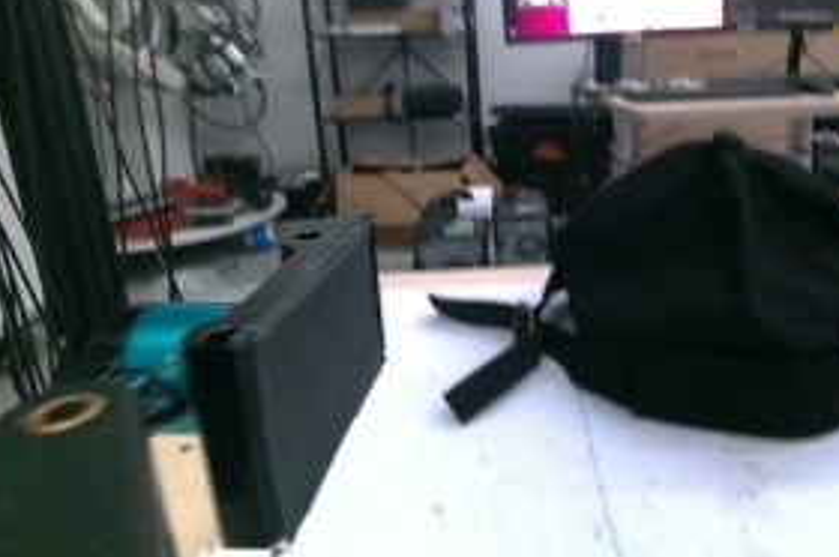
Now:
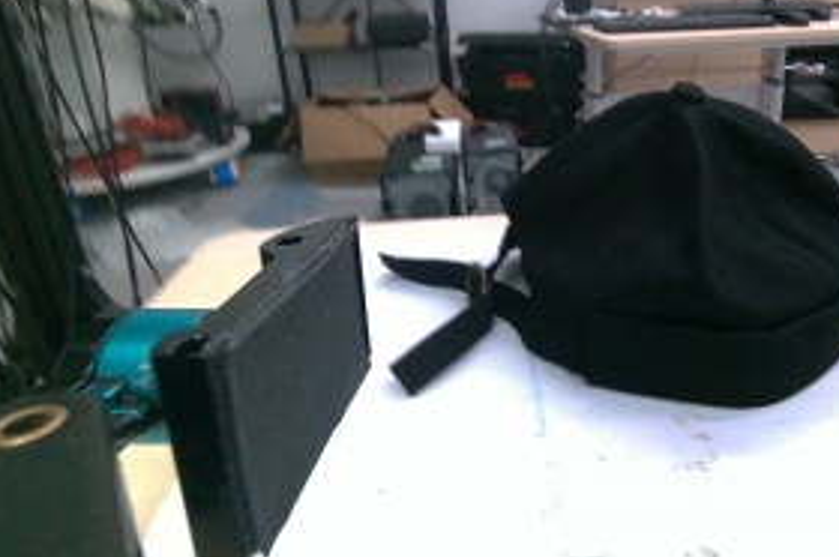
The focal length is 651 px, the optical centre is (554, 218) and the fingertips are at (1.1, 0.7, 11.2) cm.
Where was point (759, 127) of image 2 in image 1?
[795, 174]
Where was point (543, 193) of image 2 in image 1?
[591, 233]
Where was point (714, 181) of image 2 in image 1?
[755, 220]
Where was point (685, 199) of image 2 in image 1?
[727, 237]
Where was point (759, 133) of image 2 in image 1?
[795, 179]
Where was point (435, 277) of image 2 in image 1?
[483, 316]
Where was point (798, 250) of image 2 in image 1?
[837, 288]
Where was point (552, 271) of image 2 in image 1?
[599, 306]
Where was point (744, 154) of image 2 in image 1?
[782, 197]
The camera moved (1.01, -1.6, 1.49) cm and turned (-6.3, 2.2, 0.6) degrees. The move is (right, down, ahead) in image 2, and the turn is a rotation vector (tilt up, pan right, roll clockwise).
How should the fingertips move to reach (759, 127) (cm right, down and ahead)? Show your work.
In image 1: (795, 174)
Lens distortion: small
Corrected for the turn = (795, 174) rotated by (6.3, -2.2, -0.6) degrees = (769, 100)
Disparity in y = 100 - 127 = -27 px
Pixels from centre = 100 - 218 = -118 px
Depth = (focal length * move down - pixels from centre * move ahead) / disparity = (651 * (-1.6) - (-118) * 1.49) / (-27) = (-1041.6 - (-175.82)) / (-27) = -865.78 / (-27) = 32.1 cm
Right of the camera = (x - centre x) * depth / focal length = (759 - 554) * 32.1 / 651 = 10.1 cm
Down from the camera = (y - centre y) * depth / focal length = (127 - 218) * 32.1 / 651 = -4.5 cm
From the fingertips = (right, down, depth) - fingertips = (10.1, -4.5, 32.1) - (1.1, 0.7, 11.2) = (9.0, -5.2, 20.9) cm
Between the fingers? no
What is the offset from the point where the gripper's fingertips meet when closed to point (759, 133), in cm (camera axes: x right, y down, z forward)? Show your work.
In image 1: (795, 179)
Lens distortion: small
Corrected for the turn = (795, 179) rotated by (6.3, -2.2, -0.6) degrees = (769, 105)
Disparity in y = 105 - 133 = -28 px
Pixels from centre = 105 - 218 = -113 px
Depth = (focal length * move down - pixels from centre * move ahead) / disparity = (651 * (-1.6) - (-113) * 1.49) / (-28) = (-1041.6 - (-168.37)) / (-28) = -873.23 / (-28) = 31.2 cm
Right of the camera = (x - centre x) * depth / focal length = (759 - 554) * 31.2 / 651 = 9.8 cm
Down from the camera = (y - centre y) * depth / focal length = (133 - 218) * 31.2 / 651 = -4.1 cm
From the fingertips = (right, down, depth) - fingertips = (9.8, -4.1, 31.2) - (1.1, 0.7, 11.2) = (8.7, -4.8, 20.0) cm
Between the fingers? no
